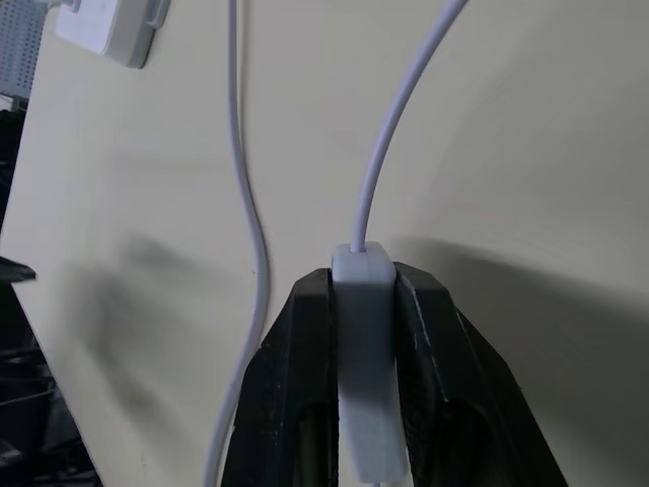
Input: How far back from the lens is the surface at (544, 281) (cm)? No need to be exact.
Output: It's about 9cm away.
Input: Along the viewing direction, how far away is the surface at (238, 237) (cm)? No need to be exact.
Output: 18cm from the camera.
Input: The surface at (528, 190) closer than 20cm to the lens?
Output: yes
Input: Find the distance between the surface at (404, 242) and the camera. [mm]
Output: That's 118mm.
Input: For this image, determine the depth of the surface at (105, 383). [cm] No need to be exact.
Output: The surface at (105, 383) sits about 27cm away.
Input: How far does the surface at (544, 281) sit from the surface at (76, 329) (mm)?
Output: ~339mm
